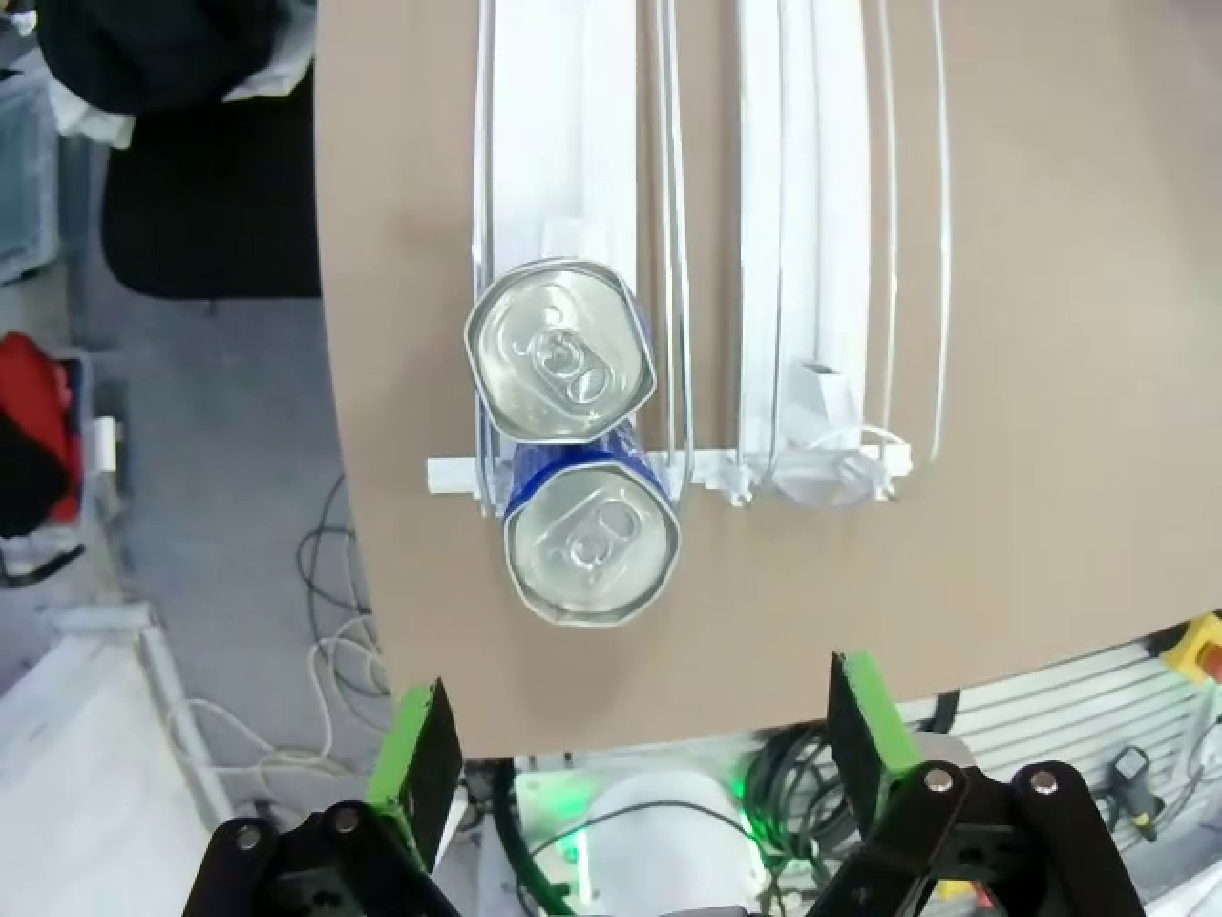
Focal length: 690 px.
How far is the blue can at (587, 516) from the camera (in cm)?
20.7
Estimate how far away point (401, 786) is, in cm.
11.6
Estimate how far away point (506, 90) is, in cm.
27.6
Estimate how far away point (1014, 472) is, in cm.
36.4
